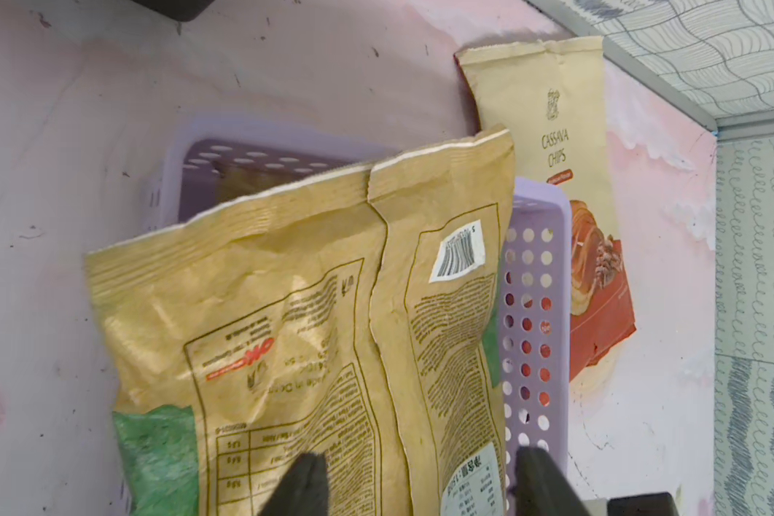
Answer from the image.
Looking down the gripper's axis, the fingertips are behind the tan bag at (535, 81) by 36cm.
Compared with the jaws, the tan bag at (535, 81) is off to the right.
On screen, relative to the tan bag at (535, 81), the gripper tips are lower.
